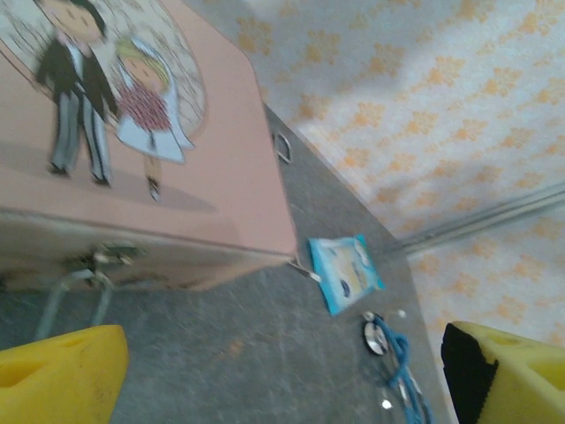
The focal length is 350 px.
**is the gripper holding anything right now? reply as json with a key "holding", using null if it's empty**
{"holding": null}

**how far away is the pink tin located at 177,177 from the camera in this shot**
approximately 0.162m

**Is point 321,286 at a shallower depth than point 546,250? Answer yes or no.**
yes

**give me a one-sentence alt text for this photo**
a robot gripper with yellow fingertips hovers over a grey surface with a decorated pink box and a few small items near a floral-patterned wall.

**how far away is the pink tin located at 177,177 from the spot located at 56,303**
approximately 0.090m

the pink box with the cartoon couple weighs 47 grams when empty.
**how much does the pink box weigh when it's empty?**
the pink box weighs 47 grams when empty.

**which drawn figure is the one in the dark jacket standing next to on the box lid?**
a figure in a white veil

